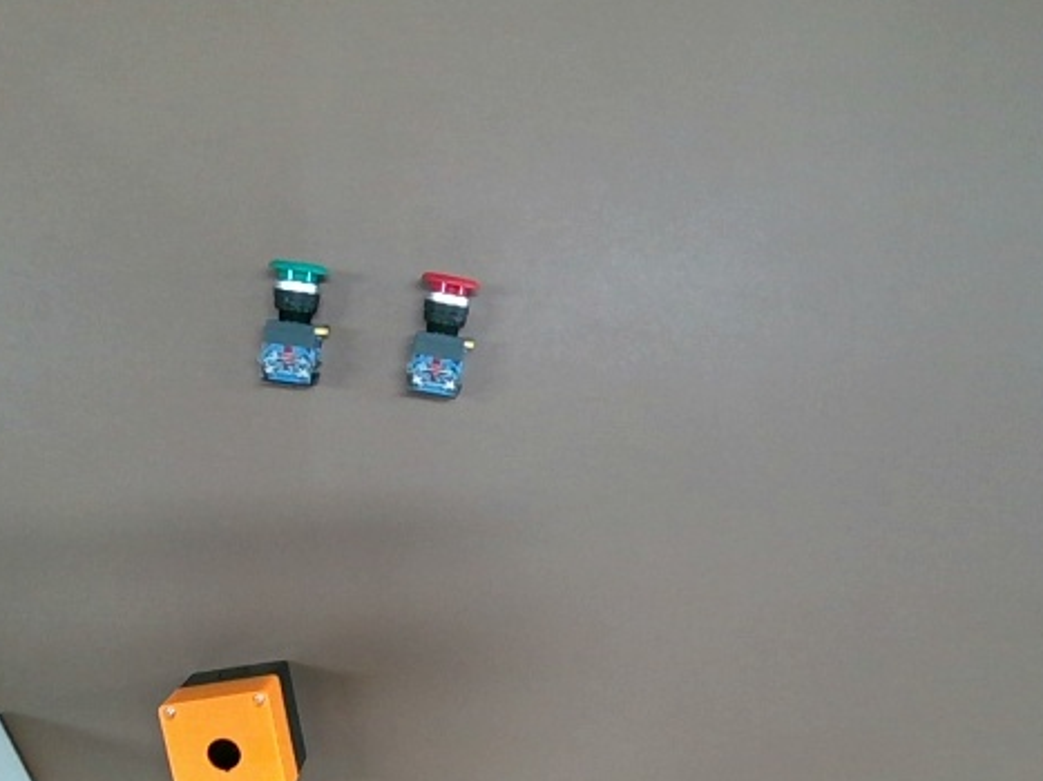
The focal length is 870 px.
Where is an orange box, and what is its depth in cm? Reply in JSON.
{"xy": [233, 739], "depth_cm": 56.5}
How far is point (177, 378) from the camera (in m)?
0.59
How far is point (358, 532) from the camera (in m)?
0.61
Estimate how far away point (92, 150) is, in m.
0.57
